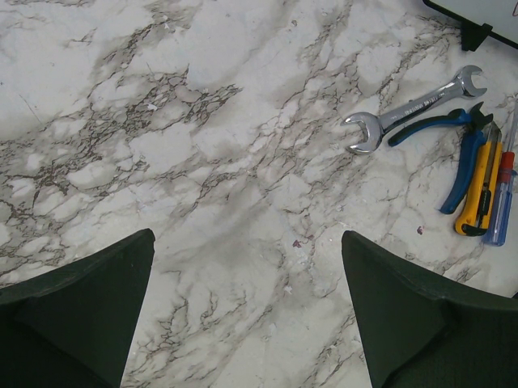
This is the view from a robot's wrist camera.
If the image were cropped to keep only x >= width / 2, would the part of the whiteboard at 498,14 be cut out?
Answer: No
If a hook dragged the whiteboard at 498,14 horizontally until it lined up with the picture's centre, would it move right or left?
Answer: Left
